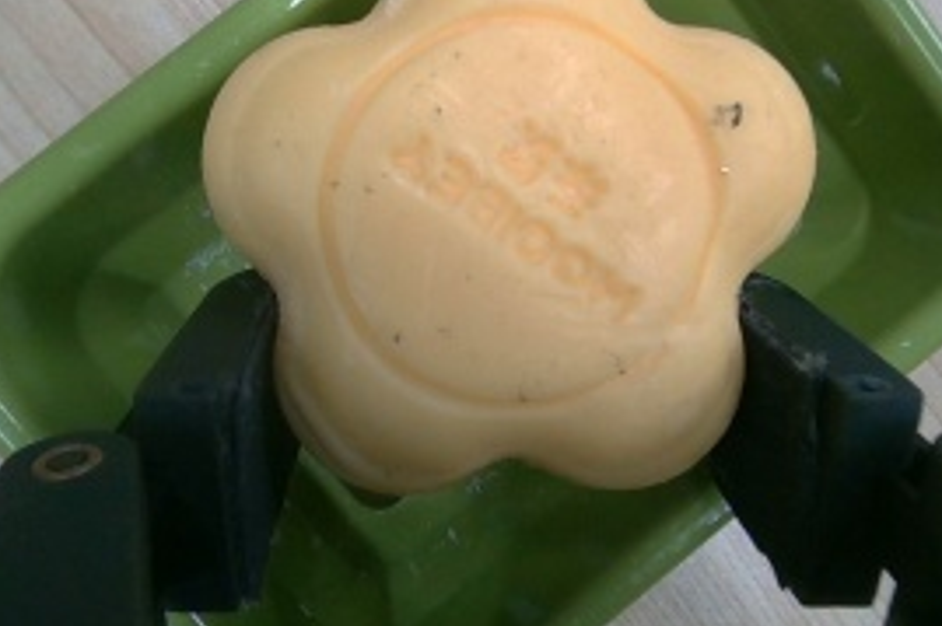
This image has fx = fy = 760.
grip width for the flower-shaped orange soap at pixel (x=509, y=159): 57 millimetres
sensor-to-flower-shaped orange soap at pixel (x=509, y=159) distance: 66 millimetres
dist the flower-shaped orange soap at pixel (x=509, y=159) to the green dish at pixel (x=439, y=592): 78 millimetres
